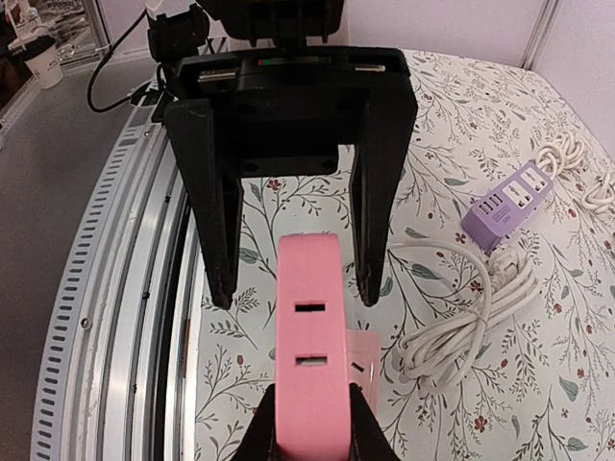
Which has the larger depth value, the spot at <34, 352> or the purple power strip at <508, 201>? the purple power strip at <508, 201>
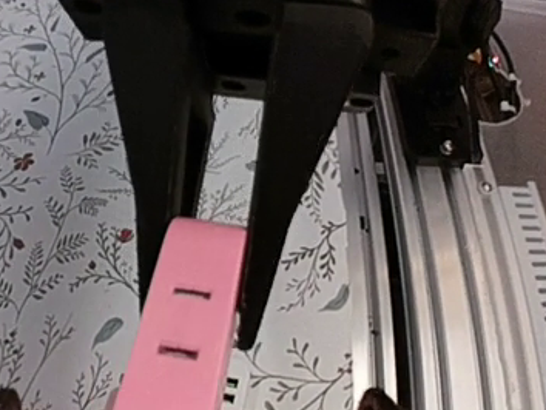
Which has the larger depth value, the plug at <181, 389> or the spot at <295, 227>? the spot at <295, 227>
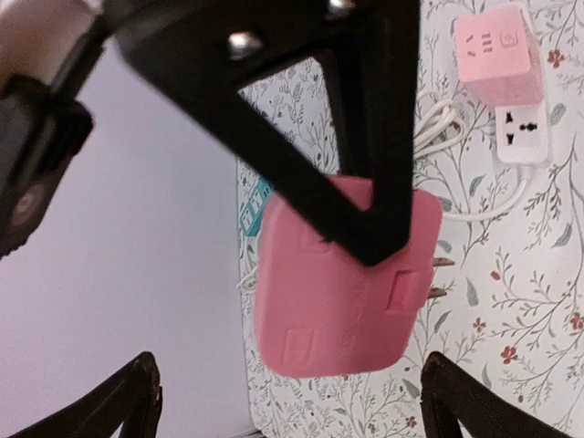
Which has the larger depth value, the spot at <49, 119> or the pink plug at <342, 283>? the pink plug at <342, 283>
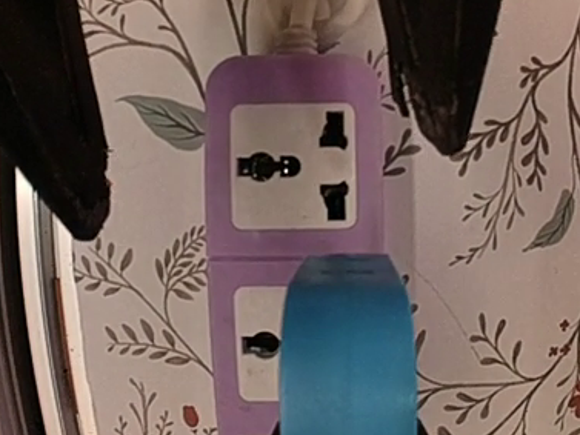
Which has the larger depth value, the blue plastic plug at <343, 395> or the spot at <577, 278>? the spot at <577, 278>
